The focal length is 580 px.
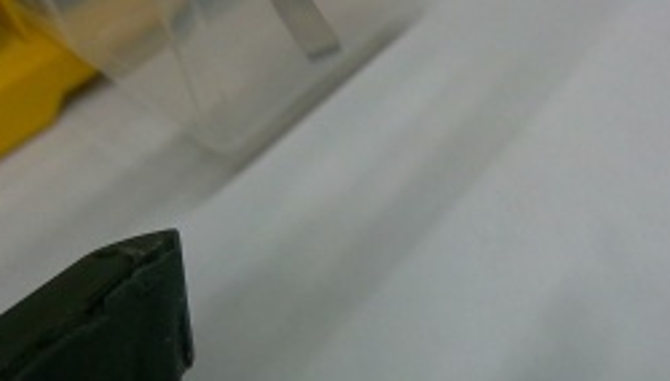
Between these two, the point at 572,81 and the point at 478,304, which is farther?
the point at 572,81

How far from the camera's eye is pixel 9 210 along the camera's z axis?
0.203 meters

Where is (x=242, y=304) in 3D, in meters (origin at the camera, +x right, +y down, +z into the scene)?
(-0.027, 0.034, 0.178)

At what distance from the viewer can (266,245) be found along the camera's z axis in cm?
18.9

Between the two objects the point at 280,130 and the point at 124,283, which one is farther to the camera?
the point at 280,130

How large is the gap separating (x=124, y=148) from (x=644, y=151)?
186 millimetres

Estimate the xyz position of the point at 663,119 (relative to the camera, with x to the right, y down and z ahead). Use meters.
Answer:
(0.126, -0.028, 0.211)

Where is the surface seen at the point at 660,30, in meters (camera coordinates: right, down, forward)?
(0.141, -0.070, 0.240)

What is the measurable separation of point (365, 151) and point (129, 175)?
0.080m

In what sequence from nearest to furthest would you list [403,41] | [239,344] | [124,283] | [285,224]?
[124,283]
[239,344]
[285,224]
[403,41]

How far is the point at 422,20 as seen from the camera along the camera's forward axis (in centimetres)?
24.9

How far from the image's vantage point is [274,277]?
0.182 meters

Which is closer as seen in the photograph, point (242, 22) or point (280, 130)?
point (280, 130)

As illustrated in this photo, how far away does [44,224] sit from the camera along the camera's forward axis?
0.653ft

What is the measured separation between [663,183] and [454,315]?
0.305ft

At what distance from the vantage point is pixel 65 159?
8.44 inches

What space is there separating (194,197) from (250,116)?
3.3 cm

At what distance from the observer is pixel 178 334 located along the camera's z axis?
0.282ft

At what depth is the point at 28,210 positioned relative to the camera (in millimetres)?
203

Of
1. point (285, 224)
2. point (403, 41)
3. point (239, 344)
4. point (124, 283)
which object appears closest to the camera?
point (124, 283)

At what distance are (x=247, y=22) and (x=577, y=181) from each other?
0.483 feet

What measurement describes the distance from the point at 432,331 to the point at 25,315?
0.120 meters

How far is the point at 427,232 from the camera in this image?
18.8 cm
